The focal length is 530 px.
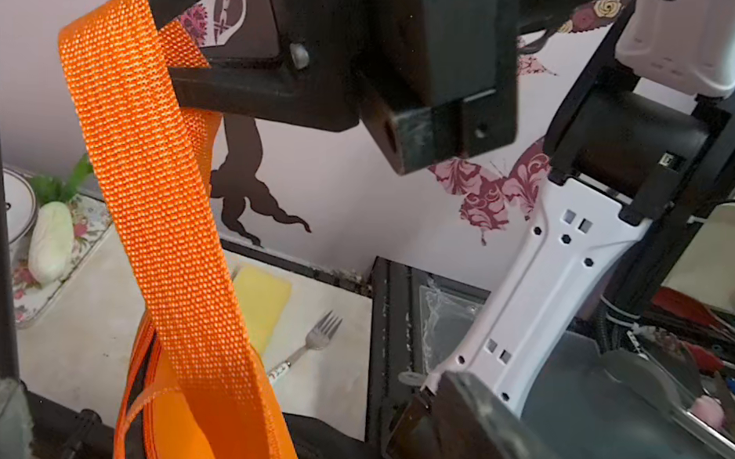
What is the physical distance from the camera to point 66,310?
23.35 inches

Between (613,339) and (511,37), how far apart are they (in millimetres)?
794

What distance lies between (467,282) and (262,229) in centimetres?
31.0

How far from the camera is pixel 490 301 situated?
0.462 m

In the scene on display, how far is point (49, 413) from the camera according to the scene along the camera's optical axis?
473 millimetres

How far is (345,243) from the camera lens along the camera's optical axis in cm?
84.6

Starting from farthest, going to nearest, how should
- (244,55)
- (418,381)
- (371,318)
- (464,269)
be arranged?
(464,269) → (371,318) → (418,381) → (244,55)

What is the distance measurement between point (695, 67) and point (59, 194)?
0.723 metres

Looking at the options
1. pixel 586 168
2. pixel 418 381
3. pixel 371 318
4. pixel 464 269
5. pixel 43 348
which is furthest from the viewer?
pixel 464 269

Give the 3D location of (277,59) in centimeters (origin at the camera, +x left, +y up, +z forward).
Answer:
(2.5, 4.6, 14.6)

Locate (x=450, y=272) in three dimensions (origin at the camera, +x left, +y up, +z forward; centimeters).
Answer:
(-11.2, -5.2, 86.8)

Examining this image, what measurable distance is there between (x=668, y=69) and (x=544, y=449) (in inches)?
13.48

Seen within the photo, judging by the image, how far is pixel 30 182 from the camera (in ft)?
2.287

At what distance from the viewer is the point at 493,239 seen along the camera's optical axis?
32.72 inches

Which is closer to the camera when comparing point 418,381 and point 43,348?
point 43,348

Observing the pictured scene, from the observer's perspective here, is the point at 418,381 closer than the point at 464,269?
Yes

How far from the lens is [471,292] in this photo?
866mm

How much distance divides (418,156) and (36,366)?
0.560 m

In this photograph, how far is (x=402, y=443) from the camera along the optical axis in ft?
1.643

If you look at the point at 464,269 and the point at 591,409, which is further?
the point at 464,269

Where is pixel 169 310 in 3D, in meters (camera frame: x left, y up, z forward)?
(0.058, -0.023, 0.152)

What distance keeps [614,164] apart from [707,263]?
633mm

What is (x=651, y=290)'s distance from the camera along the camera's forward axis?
31.47 inches
